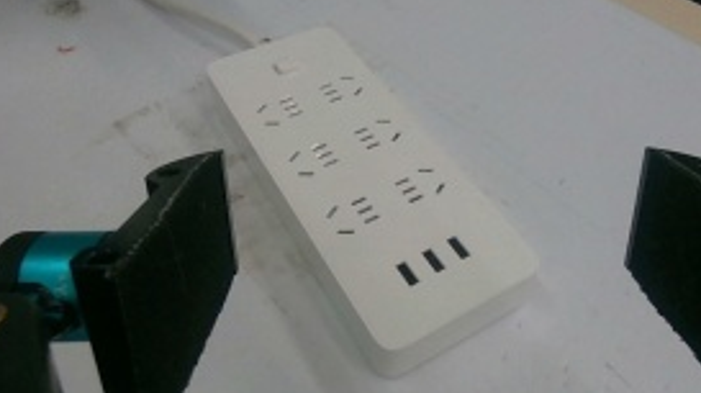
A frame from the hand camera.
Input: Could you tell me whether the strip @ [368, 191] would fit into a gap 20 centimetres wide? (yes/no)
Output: yes
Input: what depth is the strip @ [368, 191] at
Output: 26.9 centimetres
